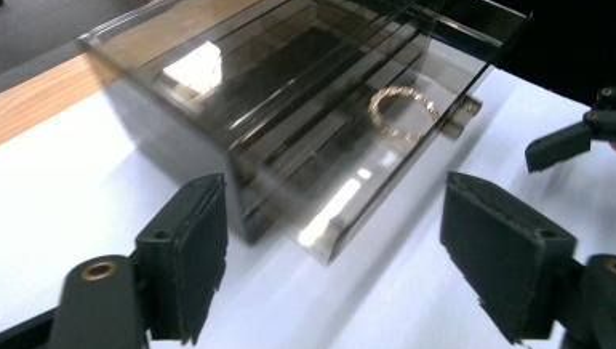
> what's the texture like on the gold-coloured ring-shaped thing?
bumpy, like a chain or beads
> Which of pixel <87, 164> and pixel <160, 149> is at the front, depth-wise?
Pixel <160, 149>
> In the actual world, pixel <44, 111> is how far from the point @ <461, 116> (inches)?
Around 14.6 inches
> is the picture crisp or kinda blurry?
somewhat blurry
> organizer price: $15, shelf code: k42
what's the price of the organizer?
the organizer's price is $15.
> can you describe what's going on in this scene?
a see-through, smoky grey box with dividers sits on a white surface, with a gold-coloured loop visible at it. black gripper parts show at the edges of the photo, and there's a strip of light wood behind the box.
